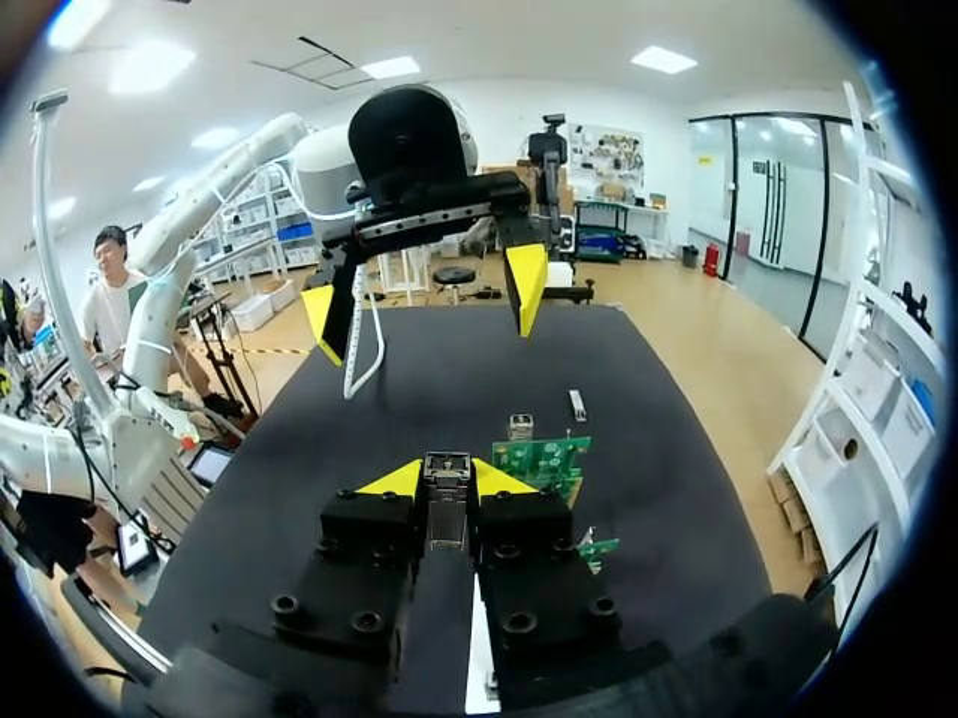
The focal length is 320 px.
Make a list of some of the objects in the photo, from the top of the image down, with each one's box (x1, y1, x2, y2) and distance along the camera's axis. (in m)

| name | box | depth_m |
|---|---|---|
| red fire extinguisher | [704, 244, 720, 277] | 2.993 |
| black trash can | [683, 245, 699, 269] | 3.261 |
| black stool | [433, 266, 476, 305] | 2.003 |
| white storage bin | [269, 280, 296, 313] | 2.843 |
| white storage bin | [232, 295, 274, 332] | 2.498 |
| green circuit board | [492, 437, 591, 506] | 0.200 |
| green circuit board | [578, 538, 620, 573] | 0.128 |

